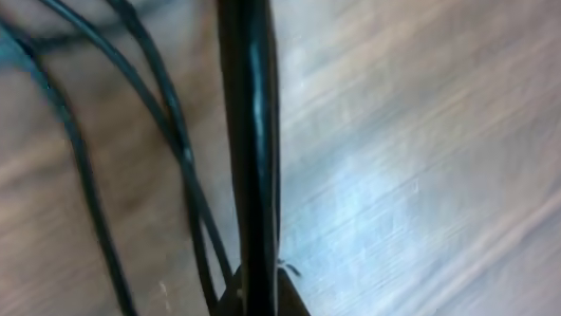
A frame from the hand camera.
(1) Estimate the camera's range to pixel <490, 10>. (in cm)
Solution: 14.6
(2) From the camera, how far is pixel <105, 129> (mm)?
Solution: 132
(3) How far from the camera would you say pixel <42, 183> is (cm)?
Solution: 13.4
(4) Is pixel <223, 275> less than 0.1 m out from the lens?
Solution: no
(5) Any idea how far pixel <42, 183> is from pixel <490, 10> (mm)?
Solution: 198
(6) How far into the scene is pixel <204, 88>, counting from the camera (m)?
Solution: 0.135
